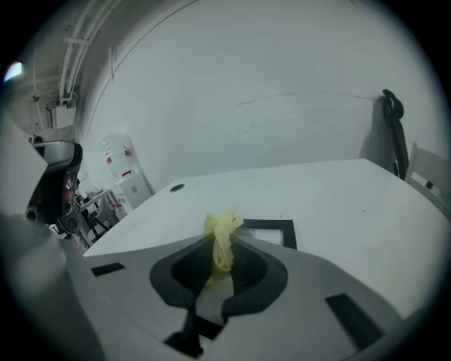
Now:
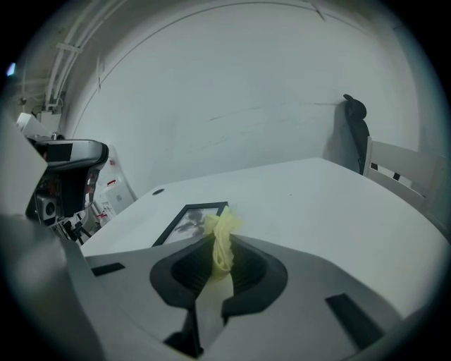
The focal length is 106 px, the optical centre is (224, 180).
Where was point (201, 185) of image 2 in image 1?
[234, 184]
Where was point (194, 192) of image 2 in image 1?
[225, 194]
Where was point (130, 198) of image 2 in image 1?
[146, 190]
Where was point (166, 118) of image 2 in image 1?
[186, 103]
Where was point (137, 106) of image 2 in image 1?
[153, 91]
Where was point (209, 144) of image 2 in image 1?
[236, 134]
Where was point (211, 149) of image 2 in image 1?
[238, 139]
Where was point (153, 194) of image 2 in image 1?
[172, 190]
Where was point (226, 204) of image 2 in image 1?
[291, 222]
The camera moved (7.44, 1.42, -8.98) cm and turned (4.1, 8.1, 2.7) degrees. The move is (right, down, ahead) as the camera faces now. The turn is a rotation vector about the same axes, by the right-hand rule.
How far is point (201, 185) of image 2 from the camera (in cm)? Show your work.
In image 1: (234, 184)
Lens distortion: small
Corrected for the turn = (234, 184) rotated by (-4.1, -8.1, -2.7) degrees = (219, 191)
Shift in x = 219 - 201 = 18 px
Pixels from centre = 219 - 224 = -5 px
Depth = (focal length · move right - pixels from centre · move ahead) / shift = (106 · 7.44 - (-5) · (-8.98)) / 18 = (788.64 - 44.9) / 18 = 743.74 / 18 = 41.3 cm
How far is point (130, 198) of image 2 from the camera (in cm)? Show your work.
In image 1: (146, 190)
Lens distortion: too large to triangulate
Depth ≈ 97.3 cm
